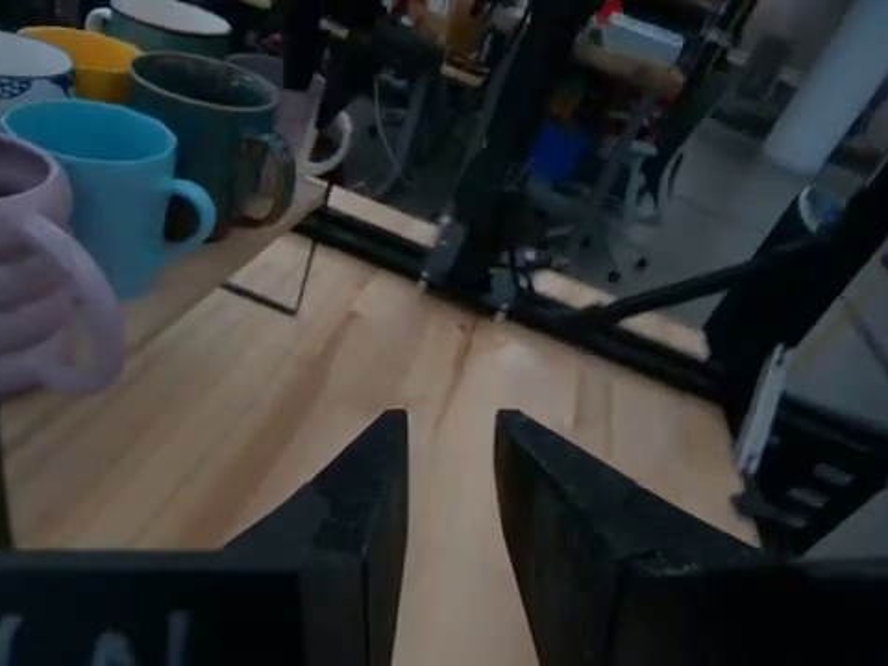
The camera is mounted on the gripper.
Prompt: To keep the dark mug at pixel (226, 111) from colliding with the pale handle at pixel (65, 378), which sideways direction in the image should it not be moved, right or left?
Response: left

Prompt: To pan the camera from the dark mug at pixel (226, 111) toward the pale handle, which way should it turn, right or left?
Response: left

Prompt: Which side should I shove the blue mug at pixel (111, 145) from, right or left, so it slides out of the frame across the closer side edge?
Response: right

